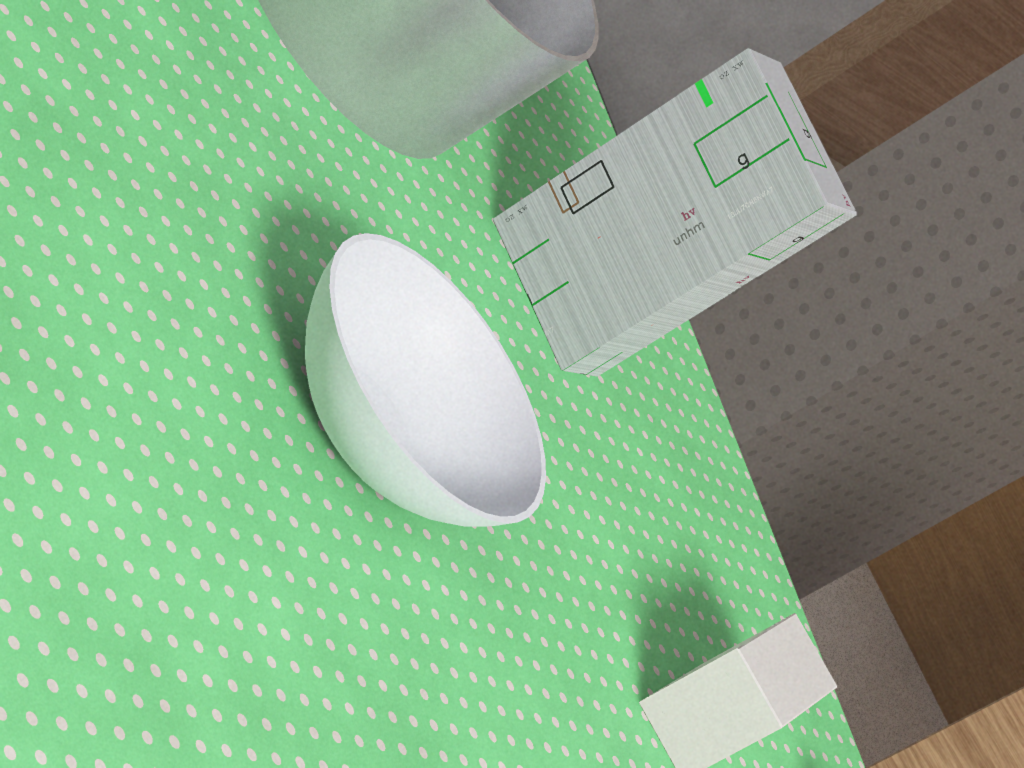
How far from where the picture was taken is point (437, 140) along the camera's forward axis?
1.258m

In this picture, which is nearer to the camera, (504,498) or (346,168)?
(504,498)

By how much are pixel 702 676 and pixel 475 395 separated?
0.538ft

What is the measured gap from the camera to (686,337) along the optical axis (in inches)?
56.80

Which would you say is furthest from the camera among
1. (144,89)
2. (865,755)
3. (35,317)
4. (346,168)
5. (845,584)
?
(845,584)

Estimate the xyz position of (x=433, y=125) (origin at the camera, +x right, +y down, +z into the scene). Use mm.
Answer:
(-38, -126, 1242)

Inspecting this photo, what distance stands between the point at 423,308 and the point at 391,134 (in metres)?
0.151

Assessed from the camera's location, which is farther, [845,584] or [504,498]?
[845,584]

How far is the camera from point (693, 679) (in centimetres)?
114.7

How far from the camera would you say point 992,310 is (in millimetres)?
2616

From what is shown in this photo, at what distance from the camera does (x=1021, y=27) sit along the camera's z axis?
3885 mm

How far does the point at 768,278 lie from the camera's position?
274.2cm

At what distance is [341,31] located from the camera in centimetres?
120.2

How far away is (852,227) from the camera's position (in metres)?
2.696

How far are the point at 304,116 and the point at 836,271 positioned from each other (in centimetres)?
156.8

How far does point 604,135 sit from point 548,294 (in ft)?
0.797

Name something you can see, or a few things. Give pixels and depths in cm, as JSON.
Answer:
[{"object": "box", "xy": [673, 214], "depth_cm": 125.3}]

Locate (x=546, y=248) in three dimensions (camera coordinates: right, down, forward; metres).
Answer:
(0.018, -0.069, 1.288)
